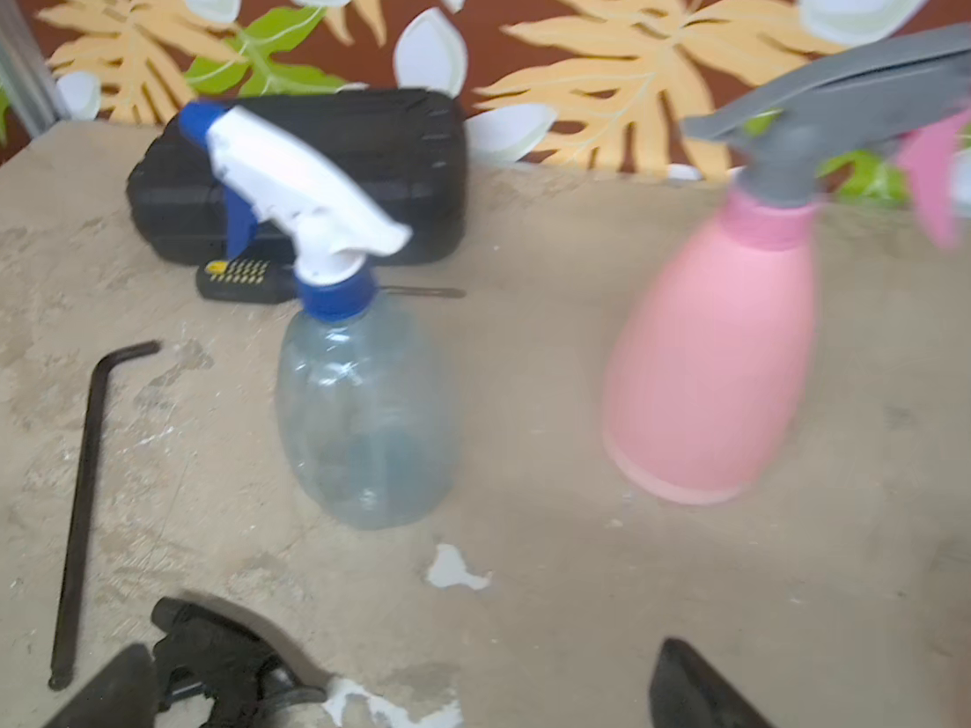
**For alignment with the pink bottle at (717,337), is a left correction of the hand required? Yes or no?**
no

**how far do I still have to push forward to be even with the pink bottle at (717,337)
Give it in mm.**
150 mm

